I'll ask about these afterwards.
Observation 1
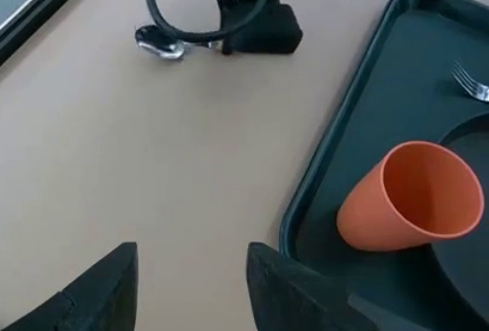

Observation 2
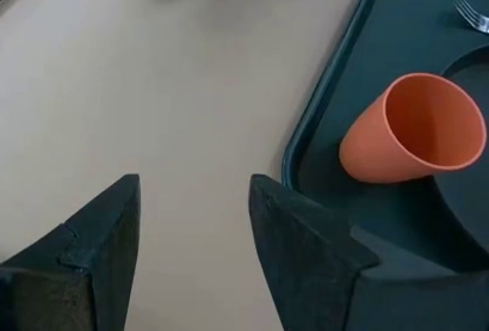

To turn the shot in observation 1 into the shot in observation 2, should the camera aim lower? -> yes
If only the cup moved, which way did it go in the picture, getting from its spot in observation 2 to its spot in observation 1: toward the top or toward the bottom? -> toward the bottom
